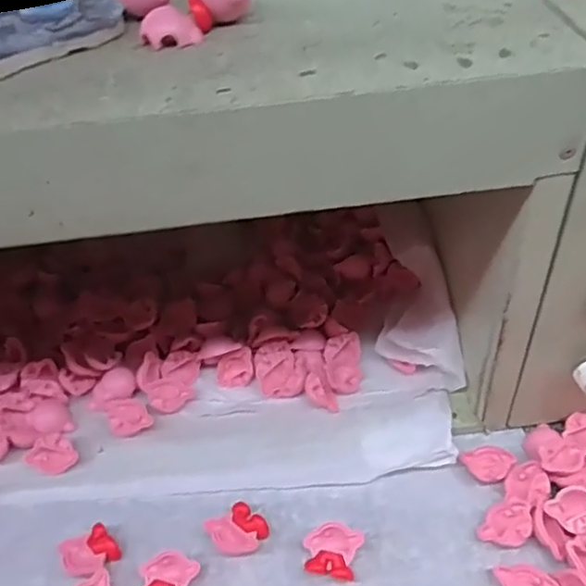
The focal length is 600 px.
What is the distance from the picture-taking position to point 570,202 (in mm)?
311

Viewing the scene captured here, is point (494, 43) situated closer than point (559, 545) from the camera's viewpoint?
Yes

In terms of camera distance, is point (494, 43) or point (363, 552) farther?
point (363, 552)

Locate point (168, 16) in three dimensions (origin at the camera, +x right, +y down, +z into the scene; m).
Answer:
(-0.063, -0.138, 0.298)

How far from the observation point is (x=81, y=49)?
303mm

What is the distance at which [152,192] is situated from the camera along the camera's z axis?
0.922 ft

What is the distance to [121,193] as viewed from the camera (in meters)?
0.281

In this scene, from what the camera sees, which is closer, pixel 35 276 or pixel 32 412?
pixel 32 412

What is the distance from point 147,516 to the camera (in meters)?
0.429

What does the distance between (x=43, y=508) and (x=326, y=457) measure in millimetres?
212

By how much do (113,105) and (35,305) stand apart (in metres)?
0.328

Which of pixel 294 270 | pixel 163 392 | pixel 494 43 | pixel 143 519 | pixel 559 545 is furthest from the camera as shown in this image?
pixel 294 270

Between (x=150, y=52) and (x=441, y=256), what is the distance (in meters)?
0.288

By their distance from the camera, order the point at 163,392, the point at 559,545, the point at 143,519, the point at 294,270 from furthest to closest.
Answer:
1. the point at 294,270
2. the point at 163,392
3. the point at 143,519
4. the point at 559,545

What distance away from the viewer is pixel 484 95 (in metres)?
0.265

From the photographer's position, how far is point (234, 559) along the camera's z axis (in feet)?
1.333

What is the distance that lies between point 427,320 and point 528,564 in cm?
18.8

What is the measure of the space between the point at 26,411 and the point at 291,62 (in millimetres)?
345

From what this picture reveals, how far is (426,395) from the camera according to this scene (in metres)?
0.460

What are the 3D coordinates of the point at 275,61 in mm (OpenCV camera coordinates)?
(-8, -108, 279)

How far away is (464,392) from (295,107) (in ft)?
0.945

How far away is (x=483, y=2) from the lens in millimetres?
309

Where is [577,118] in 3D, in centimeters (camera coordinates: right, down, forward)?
(13.1, -8.0, 27.6)
